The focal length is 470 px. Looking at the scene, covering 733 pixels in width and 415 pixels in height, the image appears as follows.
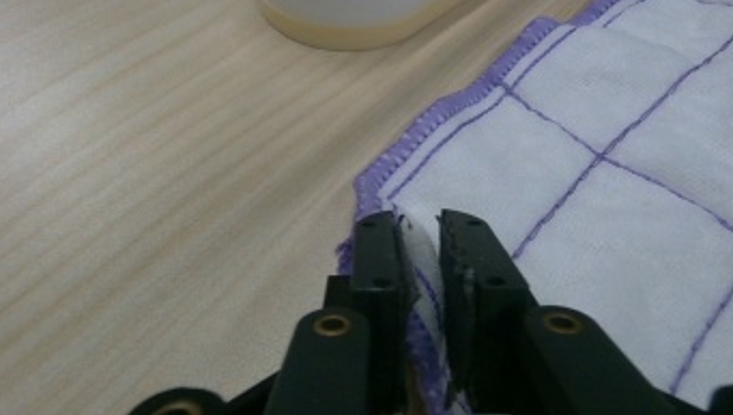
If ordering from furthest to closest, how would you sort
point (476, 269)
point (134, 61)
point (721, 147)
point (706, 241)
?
point (134, 61) → point (721, 147) → point (706, 241) → point (476, 269)

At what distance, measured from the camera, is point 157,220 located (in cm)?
12.4

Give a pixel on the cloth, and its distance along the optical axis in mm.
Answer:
(654, 175), 116 mm

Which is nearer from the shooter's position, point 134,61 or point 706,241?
point 706,241

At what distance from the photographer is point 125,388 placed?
0.101 metres

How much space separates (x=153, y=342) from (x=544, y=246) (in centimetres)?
9.1

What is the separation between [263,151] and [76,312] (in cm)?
6.1

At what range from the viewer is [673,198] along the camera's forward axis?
11.0 centimetres

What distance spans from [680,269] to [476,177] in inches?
1.93

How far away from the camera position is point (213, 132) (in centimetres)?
13.9

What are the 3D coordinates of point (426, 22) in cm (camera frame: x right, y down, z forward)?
(2.1, -6.4, 16.2)

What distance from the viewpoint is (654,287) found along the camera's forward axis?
96 millimetres

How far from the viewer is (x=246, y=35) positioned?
0.161 m

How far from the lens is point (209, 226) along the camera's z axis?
0.402 ft

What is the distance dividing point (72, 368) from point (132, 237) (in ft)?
0.109

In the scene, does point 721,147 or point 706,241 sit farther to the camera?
point 721,147

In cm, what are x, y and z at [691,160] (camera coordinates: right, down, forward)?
(8.5, -1.2, 11.8)

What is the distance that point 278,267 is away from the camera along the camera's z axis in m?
0.116
